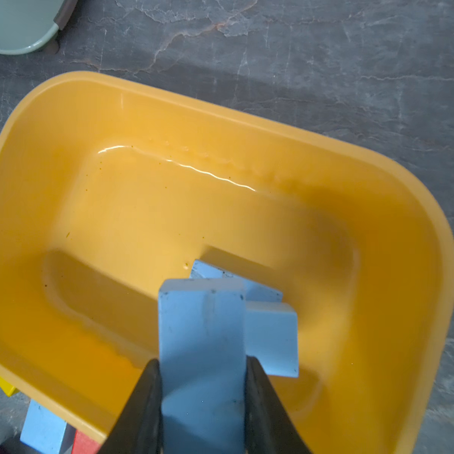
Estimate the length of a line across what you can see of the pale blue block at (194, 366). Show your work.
True span ≈ 2.8 cm
Edge pixels: (160, 367), (245, 366)
Span in pixels = √((245 − 160)² + (367 − 366)²) = 85 px
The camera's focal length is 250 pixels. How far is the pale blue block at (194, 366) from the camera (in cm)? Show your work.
Distance = focal length × true span ÷ span in pixels = 250 × 2.8 ÷ 85 = 8.2 cm
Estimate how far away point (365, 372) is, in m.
0.13
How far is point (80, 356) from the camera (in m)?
0.16
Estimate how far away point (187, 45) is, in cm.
21.4
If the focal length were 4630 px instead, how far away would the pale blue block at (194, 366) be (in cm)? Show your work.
Distance = focal length × true span ÷ span in pixels = 4630 × 2.8 ÷ 85 = 152.5 cm
